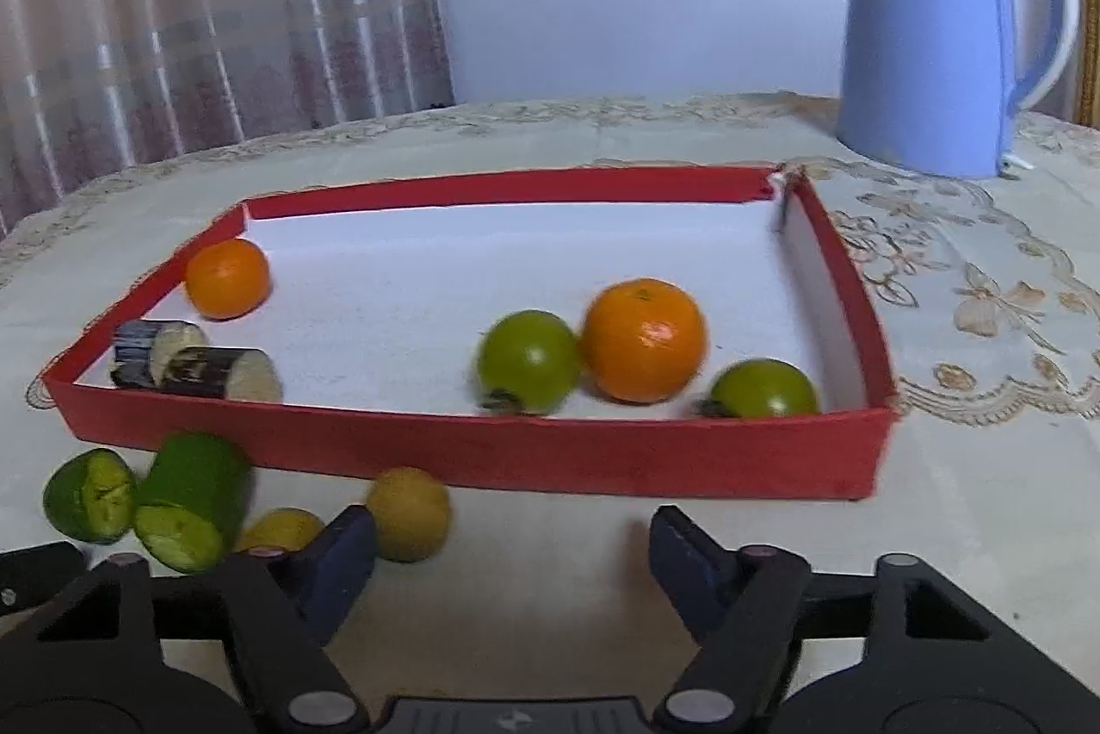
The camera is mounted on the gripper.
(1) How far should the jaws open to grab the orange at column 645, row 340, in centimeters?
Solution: around 4.1 cm
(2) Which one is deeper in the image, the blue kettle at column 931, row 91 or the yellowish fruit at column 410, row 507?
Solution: the blue kettle
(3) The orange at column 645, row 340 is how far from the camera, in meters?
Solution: around 0.200 m
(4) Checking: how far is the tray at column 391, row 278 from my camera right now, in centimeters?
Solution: around 31.2 cm
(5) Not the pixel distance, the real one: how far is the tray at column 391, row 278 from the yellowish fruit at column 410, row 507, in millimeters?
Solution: around 170 mm
